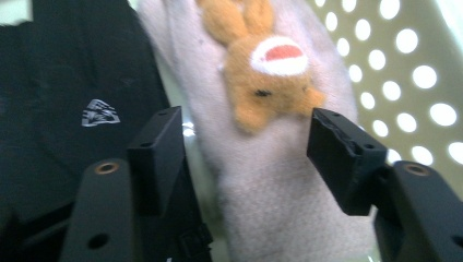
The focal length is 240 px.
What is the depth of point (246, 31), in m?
0.11
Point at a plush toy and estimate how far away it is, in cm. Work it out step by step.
Pixel: (268, 73)
Endpoints: (224, 68), (298, 43)
Apparent size = sqrt((298 - 224)^2 + (68 - 43)^2) = 78 px
Physical size: about 3.4 cm
Depth = focal length * physical size / apparent size = 240 * 3.4 / 78 = 10.5 cm
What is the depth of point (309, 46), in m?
0.12
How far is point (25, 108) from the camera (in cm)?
10.9
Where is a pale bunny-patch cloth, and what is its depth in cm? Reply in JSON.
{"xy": [288, 225], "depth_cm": 10.2}
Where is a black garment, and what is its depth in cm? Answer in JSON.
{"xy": [75, 55], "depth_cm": 11.7}
